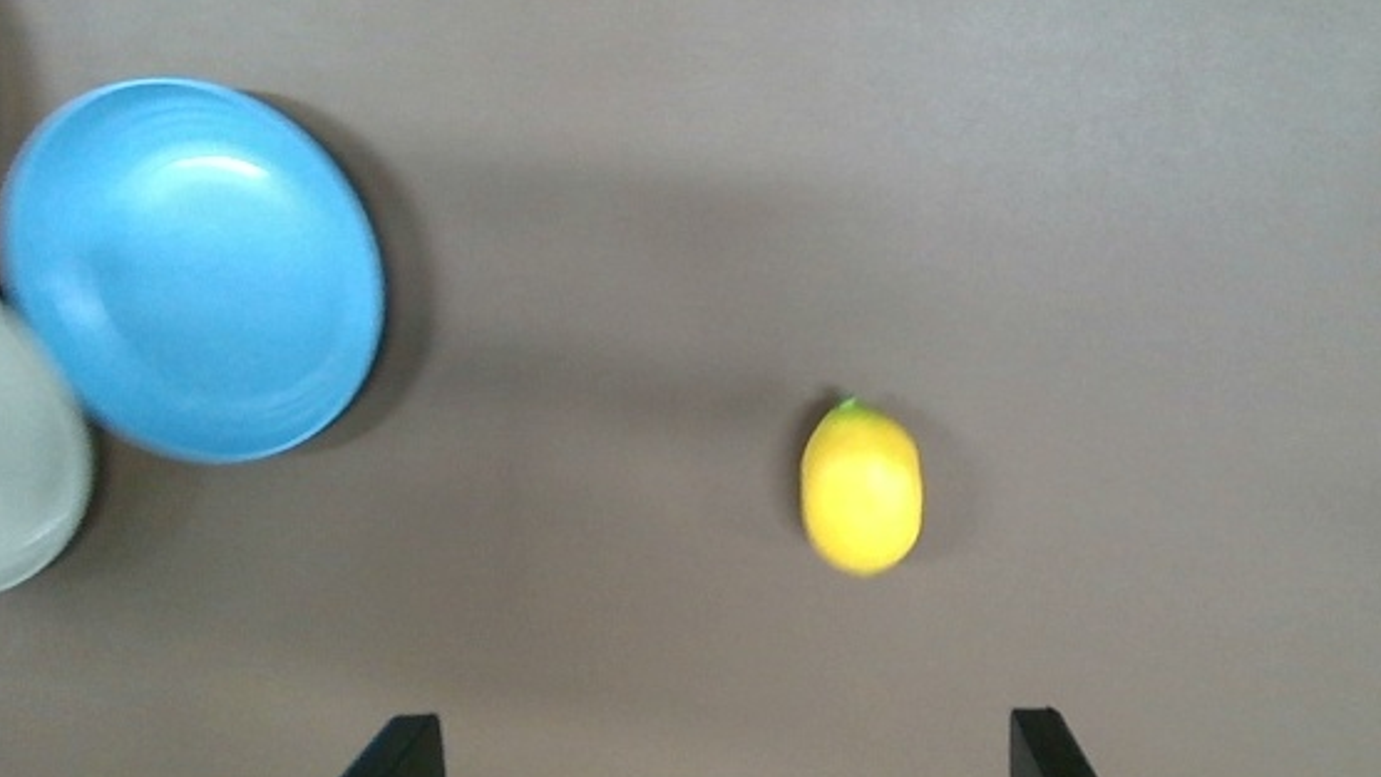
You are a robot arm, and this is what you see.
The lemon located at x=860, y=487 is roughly 2.4 inches across.
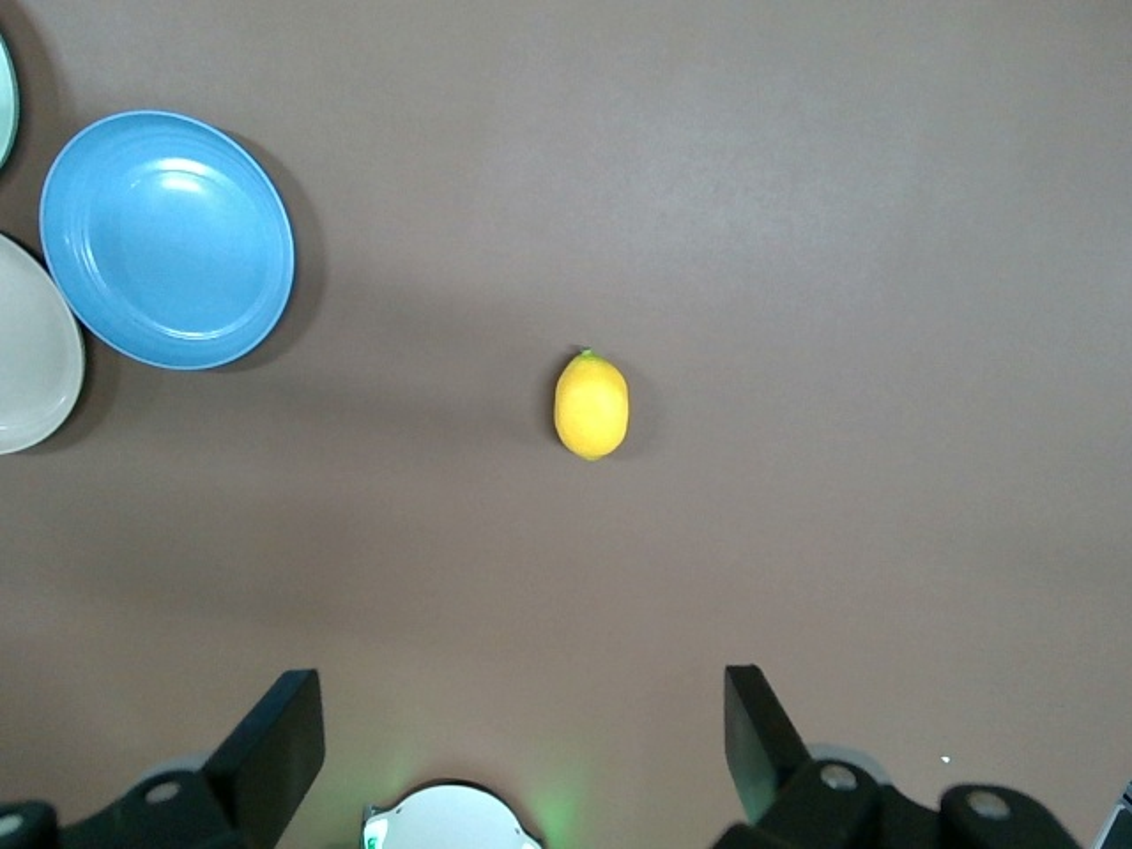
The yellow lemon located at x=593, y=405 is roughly 2.3 inches across.
